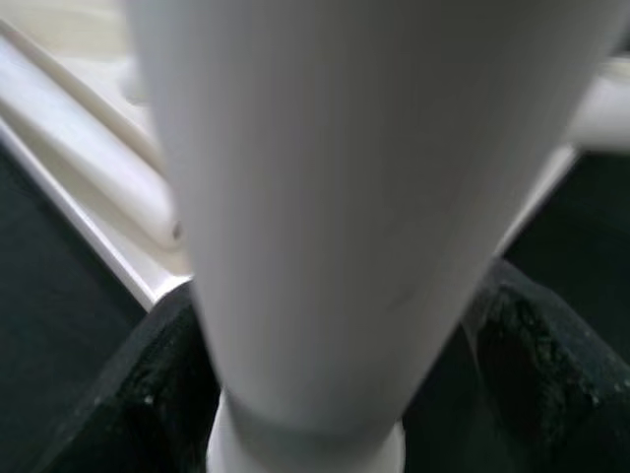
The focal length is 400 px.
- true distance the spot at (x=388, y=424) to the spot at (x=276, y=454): 0.8 inches
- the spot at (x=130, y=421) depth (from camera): 2.2 inches
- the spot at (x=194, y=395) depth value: 2.6 inches
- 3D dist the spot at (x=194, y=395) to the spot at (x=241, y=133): 1.8 inches
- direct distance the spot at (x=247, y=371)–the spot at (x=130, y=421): 0.7 inches
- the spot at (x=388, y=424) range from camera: 2.8 inches
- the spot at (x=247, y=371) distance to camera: 2.5 inches
